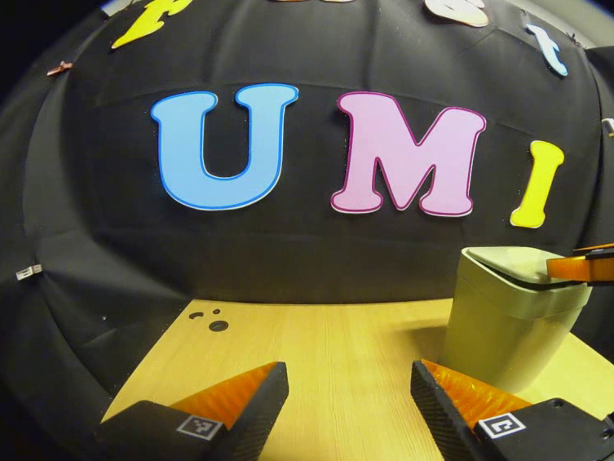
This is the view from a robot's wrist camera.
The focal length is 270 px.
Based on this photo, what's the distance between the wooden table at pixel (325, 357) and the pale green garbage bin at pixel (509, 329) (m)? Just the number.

0.376

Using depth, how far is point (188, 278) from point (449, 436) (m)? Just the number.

0.717

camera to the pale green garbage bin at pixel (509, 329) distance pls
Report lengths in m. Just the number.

0.247

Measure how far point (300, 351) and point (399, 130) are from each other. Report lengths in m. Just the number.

0.581

